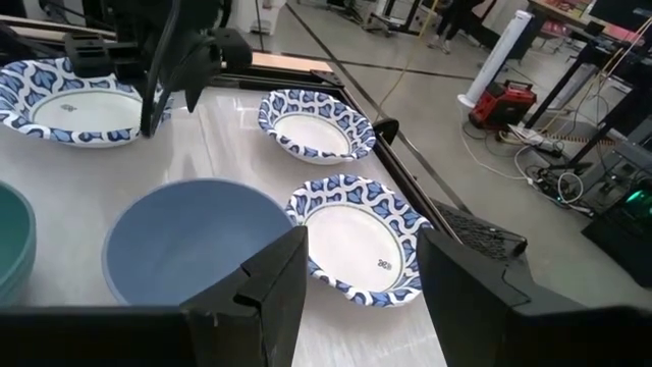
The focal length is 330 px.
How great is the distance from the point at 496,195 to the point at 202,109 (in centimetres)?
215.7

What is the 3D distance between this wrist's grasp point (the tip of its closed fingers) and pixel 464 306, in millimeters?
42

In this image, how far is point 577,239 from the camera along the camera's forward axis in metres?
2.106

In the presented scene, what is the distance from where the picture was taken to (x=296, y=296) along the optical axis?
0.288ft

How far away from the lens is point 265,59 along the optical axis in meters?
0.696

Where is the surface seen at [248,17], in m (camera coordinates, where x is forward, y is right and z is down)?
(3.010, -0.776, -1.549)

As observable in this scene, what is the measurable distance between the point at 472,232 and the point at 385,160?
51.2cm

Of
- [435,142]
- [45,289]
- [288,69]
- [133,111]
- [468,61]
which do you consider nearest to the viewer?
[45,289]

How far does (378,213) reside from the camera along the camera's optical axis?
17.44 inches

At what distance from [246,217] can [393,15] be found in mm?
4447

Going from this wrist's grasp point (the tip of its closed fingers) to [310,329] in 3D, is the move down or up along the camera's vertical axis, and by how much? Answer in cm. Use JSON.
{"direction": "down", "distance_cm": 12.3}

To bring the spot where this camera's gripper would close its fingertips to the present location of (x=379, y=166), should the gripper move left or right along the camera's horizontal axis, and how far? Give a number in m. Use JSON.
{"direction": "right", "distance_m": 0.071}

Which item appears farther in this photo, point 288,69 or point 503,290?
point 288,69

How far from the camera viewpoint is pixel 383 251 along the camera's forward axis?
416 millimetres

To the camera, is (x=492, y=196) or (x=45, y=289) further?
(x=492, y=196)

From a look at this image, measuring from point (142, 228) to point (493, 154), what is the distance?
283.7cm

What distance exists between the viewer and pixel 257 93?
0.640m

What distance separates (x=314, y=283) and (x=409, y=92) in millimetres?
3084

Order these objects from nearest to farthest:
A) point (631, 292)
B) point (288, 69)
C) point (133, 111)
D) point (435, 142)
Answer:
1. point (133, 111)
2. point (288, 69)
3. point (631, 292)
4. point (435, 142)

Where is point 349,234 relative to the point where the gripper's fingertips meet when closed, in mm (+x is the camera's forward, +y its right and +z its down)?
(305, 12, 44)

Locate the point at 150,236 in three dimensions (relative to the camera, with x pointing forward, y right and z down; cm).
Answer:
(28.5, -15.9, 4.5)

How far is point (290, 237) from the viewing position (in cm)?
9.4

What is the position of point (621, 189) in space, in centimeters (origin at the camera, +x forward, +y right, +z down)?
(224.3, 200.9, 2.7)

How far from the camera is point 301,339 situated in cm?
30.9

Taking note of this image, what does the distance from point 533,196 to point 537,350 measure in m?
2.719

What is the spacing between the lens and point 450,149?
2.523 metres
